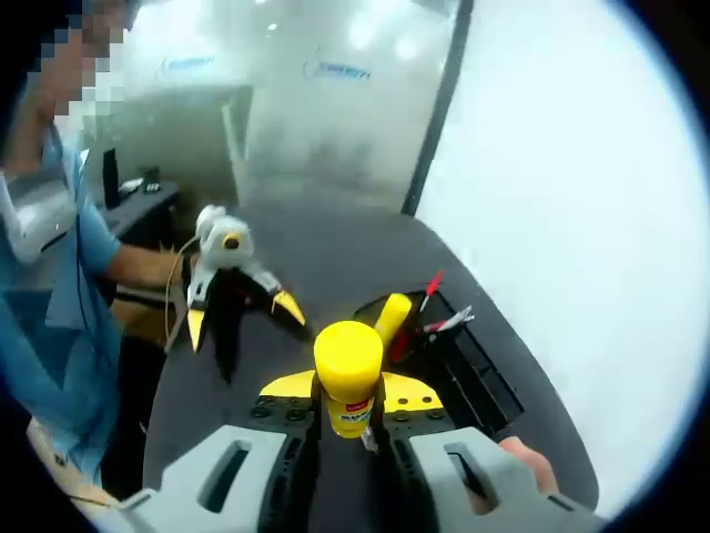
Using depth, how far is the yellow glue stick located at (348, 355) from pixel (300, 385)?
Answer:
approx. 2.5cm
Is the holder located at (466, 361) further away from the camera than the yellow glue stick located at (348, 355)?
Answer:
yes
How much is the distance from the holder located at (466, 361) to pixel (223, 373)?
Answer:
approx. 30.2cm
